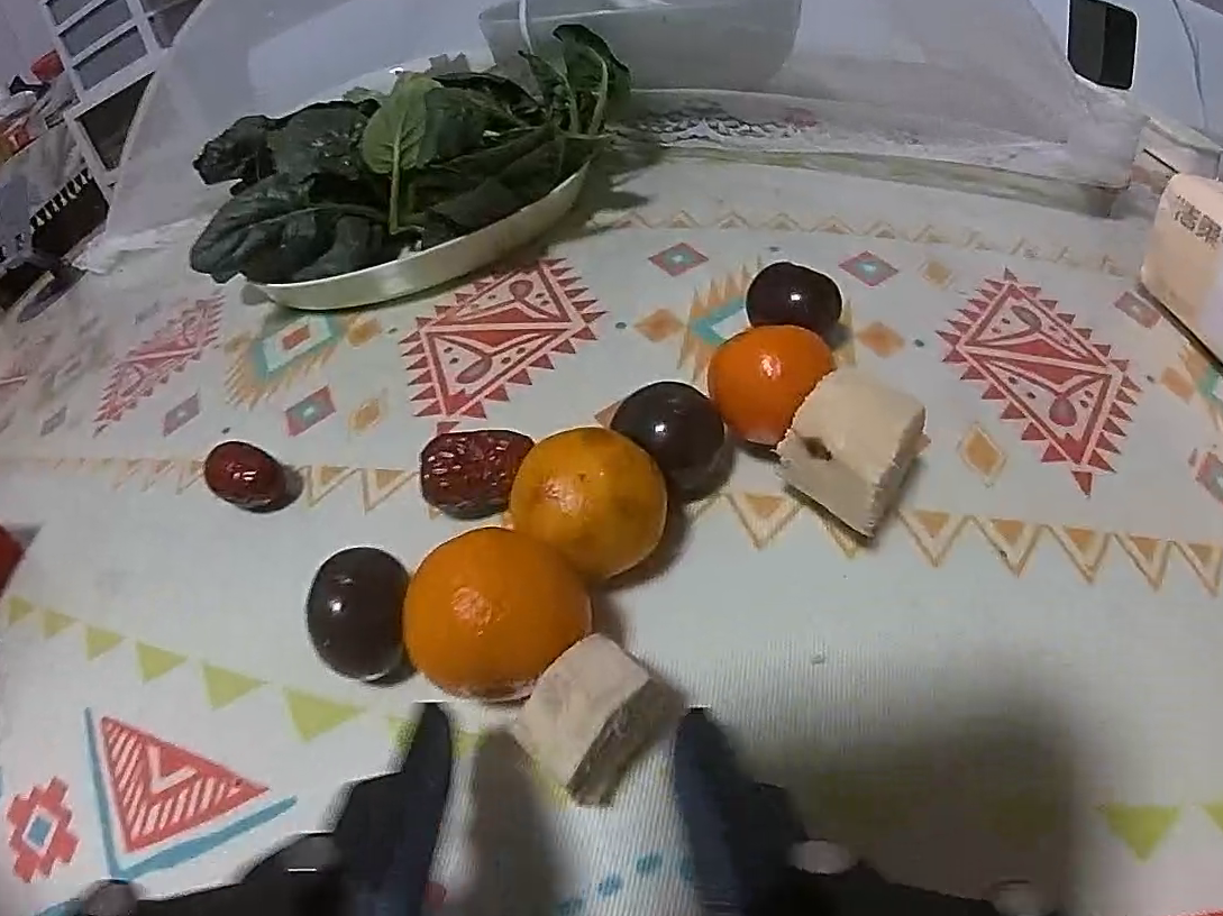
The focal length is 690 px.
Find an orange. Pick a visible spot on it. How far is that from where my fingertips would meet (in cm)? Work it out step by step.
Where the fingertips would meet: at (563, 735), depth ≈ 12.9 cm
Orange: at (496, 603), depth ≈ 11.9 cm
Ahead = object depth − fingertip depth = 11.9 − 12.9 = -1.0 cm
Right of the fingertips ≈ -1.2 cm
Down from the fingertips ≈ -2.6 cm
Straight-line distance = √(ahead² + right² + down²) = √((-1.0)² + (-1.2)² + (-2.6)²) = 3.0 cm
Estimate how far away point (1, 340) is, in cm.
41.7
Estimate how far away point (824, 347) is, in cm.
15.0
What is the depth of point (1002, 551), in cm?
13.8
